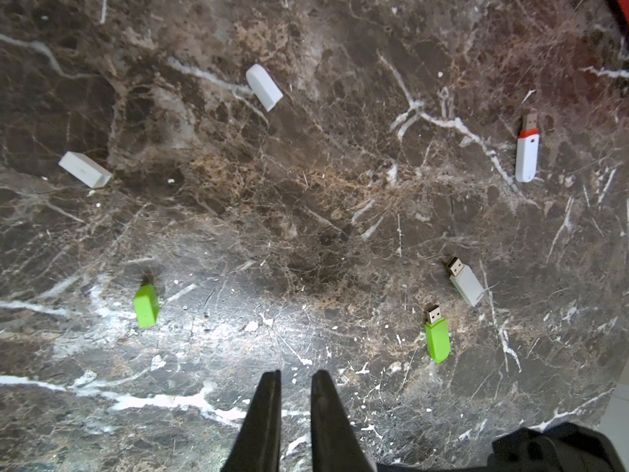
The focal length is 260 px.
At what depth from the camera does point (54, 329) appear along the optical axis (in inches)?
5.40

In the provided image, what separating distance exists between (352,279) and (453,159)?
0.412 feet

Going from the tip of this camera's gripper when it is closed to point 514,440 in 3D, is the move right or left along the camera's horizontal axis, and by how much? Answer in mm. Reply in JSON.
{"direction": "right", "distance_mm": 105}

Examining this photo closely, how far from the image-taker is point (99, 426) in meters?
0.157

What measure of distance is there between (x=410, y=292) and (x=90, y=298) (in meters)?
0.233

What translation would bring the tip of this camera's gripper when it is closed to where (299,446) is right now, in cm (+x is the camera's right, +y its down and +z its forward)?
(-0.6, 11.8, 13.0)

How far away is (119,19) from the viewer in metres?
0.123

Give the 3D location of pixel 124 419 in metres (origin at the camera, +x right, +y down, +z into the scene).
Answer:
(-0.124, 0.112, 0.162)

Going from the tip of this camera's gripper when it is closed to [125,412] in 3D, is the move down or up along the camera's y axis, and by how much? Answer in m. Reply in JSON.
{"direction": "down", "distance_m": 0.056}

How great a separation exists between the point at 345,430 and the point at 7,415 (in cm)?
20.0

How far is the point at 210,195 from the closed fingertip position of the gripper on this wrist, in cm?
11.1

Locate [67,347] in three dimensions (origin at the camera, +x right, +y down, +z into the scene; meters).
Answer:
(-0.143, 0.060, 0.141)

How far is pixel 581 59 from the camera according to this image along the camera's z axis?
0.263m

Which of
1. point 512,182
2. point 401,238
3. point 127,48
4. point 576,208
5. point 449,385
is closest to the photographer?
point 127,48

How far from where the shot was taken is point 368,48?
0.586ft

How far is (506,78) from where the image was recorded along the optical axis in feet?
0.760

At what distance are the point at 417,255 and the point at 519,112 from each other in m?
0.149

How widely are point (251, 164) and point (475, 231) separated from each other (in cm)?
21.3

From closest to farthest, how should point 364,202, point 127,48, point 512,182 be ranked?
point 127,48 < point 364,202 < point 512,182

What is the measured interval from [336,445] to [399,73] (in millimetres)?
207

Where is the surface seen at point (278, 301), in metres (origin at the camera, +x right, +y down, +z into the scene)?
(-0.027, 0.044, 0.189)

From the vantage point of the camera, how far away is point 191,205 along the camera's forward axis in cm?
15.3

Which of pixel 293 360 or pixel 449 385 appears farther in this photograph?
pixel 449 385

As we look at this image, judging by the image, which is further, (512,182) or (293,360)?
(512,182)

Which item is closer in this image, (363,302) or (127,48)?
(127,48)

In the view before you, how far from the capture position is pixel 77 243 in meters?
0.134

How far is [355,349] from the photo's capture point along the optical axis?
0.227 m
